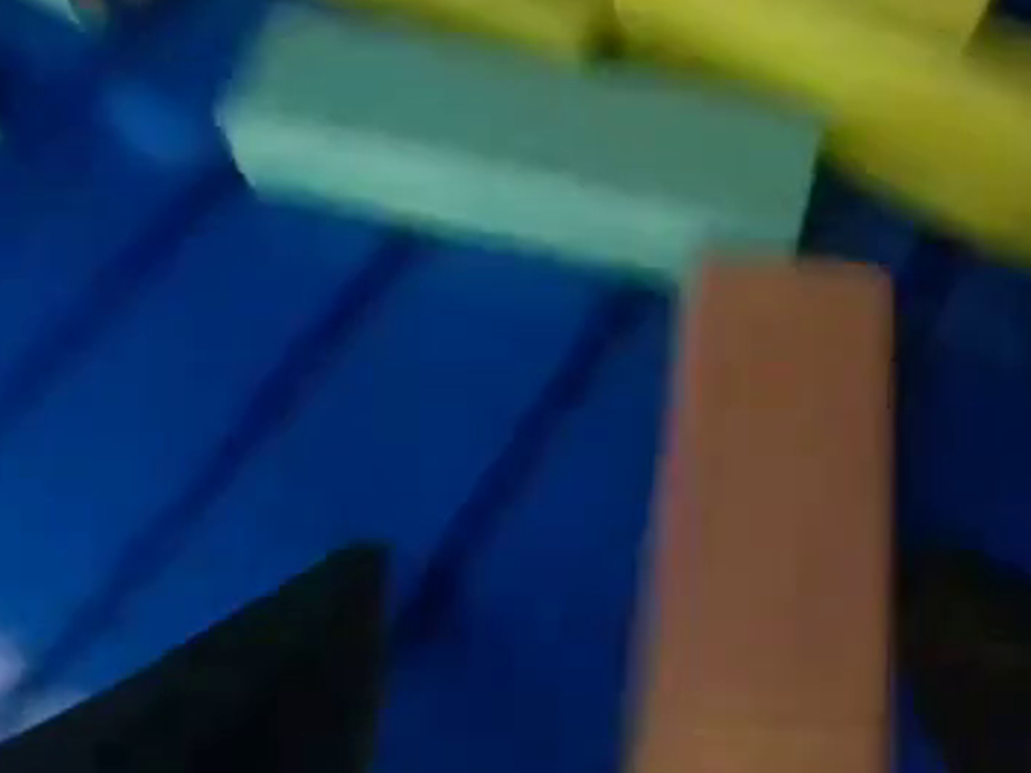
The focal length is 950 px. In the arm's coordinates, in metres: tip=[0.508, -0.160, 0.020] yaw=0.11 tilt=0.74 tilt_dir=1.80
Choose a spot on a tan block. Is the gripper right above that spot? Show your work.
Tan block: at (762, 598)
Where the gripper would land: (653, 585)
Gap right in the picture ≈ 0.012 m
Gap up in the picture ≈ -0.003 m
Picture right, in the arm's axes = (cos(yaw), sin(yaw)) = (cos(0.11), sin(0.11)) = (0.994, 0.110)
Picture up, in the arm's axes = (-sin(yaw), cos(yaw)) = (-0.110, 0.994)
Move = gap right · picture right + gap up · picture up = 0.012 · (0.994, 0.110) + (-0.003) · (-0.110, 0.994) = (0.012, -0.002) m
Target = tip + move = (0.508, -0.160) + (0.012, -0.002) = (0.520, -0.162) m
Length of the move = √(0.012² + (-0.002)²) = 0.012 m
Lined up (within 0.02 m)? 0.012 < 0.02, so yes
